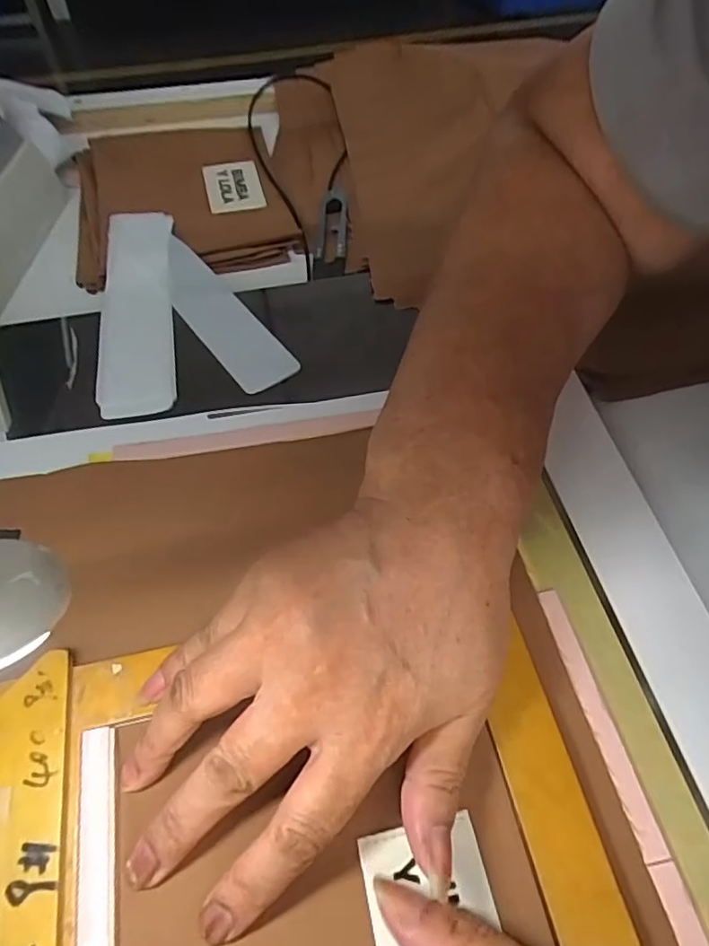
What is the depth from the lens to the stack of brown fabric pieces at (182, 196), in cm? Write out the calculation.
Edges: (76, 278), (294, 223)
True size across the view ~ 16.8 cm
Size in pixels = sqrt((294 - 76)**2 + (278 - 223)**2) = 225 px
Focal length ~ 570 px
Depth = focal length * true size / size in pixels = 570 * 16.8 / 225 = 42.6 cm
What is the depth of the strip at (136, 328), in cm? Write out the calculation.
Edges: (131, 214), (136, 417)
True size across the view ~ 12.7 cm
Size in pixels = sqrt((136 - 131)**2 + (417 - 214)**2) = 203 px
Depth = focal length * true size / size in pixels = 570 * 12.7 / 203 = 35.7 cm
